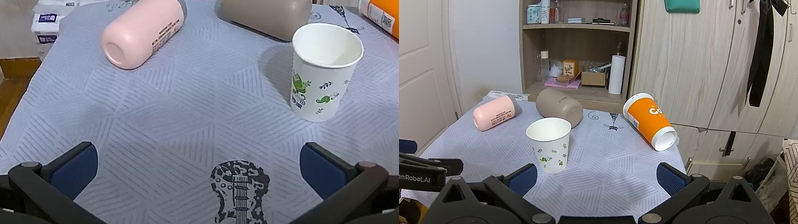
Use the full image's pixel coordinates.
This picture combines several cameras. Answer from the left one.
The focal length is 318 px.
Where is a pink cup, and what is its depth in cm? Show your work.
Pixel: (143, 28)
Edge pixels: (126, 9), (162, 46)
Apparent size = sqrt((162 - 126)^2 + (46 - 9)^2) = 52 px
True size: about 6.0 cm
Distance from the camera = focal length * true size / apparent size = 318 * 6.0 / 52 = 36.7 cm
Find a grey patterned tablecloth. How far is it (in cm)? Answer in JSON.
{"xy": [192, 106], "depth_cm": 32.3}
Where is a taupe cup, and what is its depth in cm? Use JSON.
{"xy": [266, 4], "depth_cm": 37.9}
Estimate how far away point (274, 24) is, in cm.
38.5
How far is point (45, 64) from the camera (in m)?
0.382
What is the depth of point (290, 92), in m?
0.335
